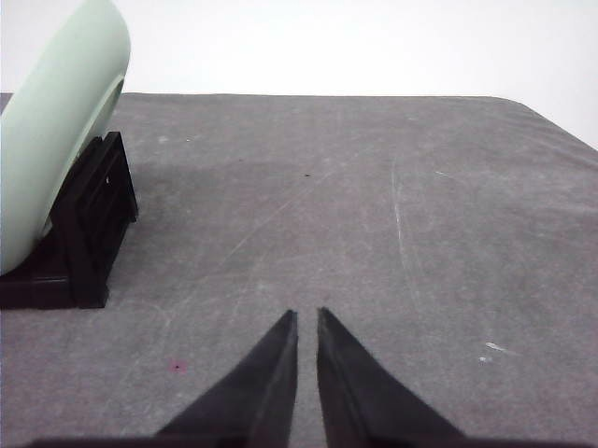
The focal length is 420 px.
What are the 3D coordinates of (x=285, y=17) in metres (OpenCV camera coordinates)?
(-0.032, -0.308, 0.635)

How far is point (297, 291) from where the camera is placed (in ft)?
0.997

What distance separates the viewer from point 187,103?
2.107ft

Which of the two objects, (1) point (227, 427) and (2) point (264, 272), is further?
(2) point (264, 272)

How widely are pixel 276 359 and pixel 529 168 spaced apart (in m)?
0.489

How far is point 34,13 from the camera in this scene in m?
0.605

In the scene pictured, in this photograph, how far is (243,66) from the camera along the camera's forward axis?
66.8 cm

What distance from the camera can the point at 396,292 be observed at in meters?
0.307

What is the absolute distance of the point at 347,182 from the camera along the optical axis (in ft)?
1.473

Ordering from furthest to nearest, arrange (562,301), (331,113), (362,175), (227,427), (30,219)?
1. (331,113)
2. (362,175)
3. (562,301)
4. (30,219)
5. (227,427)

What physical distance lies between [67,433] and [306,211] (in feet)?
0.817

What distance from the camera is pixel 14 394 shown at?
0.227 meters

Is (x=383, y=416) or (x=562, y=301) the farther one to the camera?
(x=562, y=301)

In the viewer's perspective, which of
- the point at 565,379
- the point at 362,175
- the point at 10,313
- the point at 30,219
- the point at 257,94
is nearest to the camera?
the point at 30,219

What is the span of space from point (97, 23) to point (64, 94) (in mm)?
52

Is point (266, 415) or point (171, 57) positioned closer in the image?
point (266, 415)

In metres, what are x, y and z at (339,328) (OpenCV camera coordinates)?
(0.008, 0.028, 0.111)

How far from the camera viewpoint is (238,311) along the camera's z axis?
0.286 meters

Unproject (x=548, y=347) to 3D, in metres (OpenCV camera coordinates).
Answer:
(0.153, 0.079, 0.269)

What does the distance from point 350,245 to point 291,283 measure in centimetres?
6.9

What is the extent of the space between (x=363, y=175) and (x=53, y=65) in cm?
32.0

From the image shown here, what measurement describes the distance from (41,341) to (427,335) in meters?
0.240

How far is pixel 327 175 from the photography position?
46.0 centimetres
